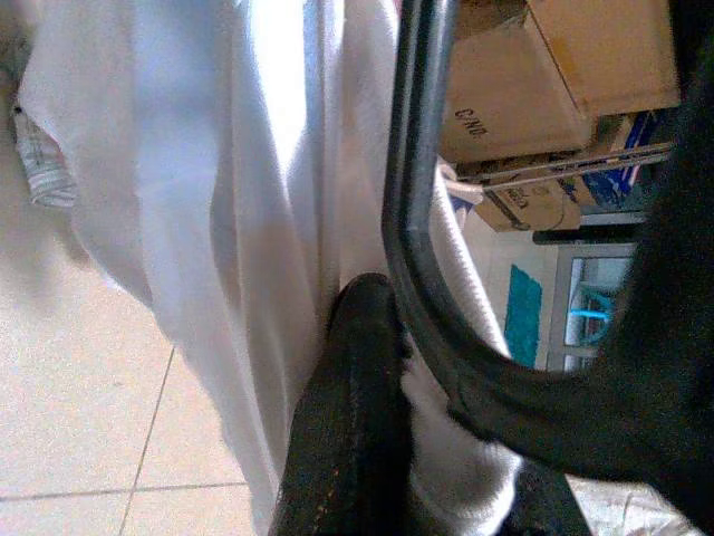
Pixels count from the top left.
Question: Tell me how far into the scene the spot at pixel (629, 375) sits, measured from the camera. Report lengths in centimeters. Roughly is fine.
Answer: about 5 centimeters

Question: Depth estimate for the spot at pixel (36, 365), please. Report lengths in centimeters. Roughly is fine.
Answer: about 60 centimeters

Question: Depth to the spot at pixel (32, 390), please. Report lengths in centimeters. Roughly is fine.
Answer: about 60 centimeters

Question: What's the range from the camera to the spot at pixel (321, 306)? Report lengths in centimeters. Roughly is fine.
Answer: about 8 centimeters

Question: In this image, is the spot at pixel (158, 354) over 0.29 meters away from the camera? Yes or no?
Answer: yes

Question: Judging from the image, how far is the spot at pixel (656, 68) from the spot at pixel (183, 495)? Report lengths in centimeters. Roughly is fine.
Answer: about 121 centimeters

